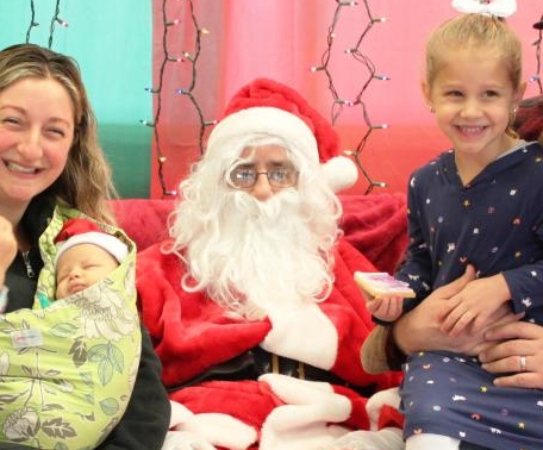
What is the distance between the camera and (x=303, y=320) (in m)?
2.53

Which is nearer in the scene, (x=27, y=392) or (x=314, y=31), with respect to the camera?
(x=27, y=392)

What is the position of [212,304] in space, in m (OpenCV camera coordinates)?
(-0.14, 0.18, 2.64)

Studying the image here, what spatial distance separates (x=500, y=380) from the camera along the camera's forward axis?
2116 mm

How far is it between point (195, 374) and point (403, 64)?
120 centimetres

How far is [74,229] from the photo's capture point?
88.8 inches

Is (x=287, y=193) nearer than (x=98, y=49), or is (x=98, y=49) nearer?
(x=287, y=193)

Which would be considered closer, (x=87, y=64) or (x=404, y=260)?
(x=404, y=260)

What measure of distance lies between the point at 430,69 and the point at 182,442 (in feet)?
2.81

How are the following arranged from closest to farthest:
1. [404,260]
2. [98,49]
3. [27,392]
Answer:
[27,392]
[404,260]
[98,49]

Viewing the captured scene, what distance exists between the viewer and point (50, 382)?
2.03 meters

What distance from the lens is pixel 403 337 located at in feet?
7.39

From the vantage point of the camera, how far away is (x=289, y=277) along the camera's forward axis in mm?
2617

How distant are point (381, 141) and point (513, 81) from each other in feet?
3.59

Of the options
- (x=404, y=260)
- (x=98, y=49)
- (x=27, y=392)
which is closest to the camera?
(x=27, y=392)

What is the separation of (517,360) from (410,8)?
1.41 metres

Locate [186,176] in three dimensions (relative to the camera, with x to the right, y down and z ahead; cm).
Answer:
(-24, -13, 322)

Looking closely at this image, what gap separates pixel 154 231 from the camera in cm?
281

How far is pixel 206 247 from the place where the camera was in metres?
2.66

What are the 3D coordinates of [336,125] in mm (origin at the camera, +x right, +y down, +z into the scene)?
(182, -277, 3272)

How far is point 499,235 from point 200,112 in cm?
126

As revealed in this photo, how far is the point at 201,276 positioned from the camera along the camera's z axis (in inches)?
104

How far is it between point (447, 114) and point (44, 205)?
82 cm
